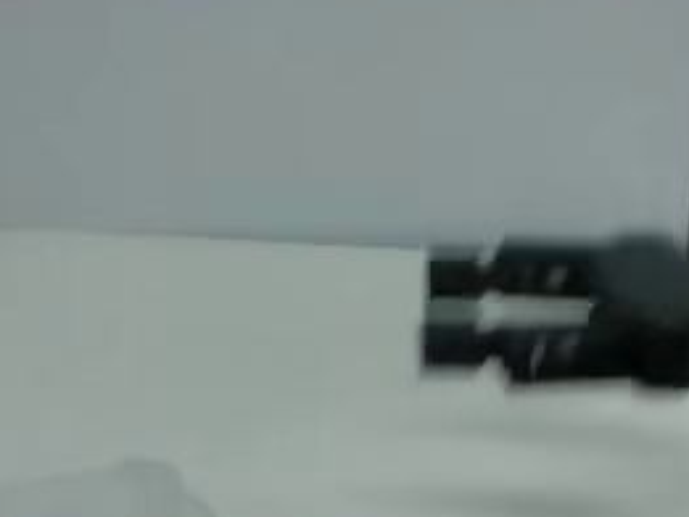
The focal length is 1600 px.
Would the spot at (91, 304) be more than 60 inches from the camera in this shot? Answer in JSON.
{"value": false}
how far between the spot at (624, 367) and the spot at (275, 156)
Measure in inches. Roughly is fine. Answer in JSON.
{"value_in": 15}
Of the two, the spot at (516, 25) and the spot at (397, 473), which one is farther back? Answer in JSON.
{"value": "spot at (516, 25)"}
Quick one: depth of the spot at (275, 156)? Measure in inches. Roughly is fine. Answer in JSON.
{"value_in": 34}
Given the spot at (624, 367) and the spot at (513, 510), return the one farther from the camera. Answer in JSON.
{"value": "spot at (513, 510)"}
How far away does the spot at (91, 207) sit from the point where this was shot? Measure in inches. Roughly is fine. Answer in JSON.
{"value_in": 35}
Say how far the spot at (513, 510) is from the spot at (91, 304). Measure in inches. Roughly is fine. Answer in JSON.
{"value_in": 11}
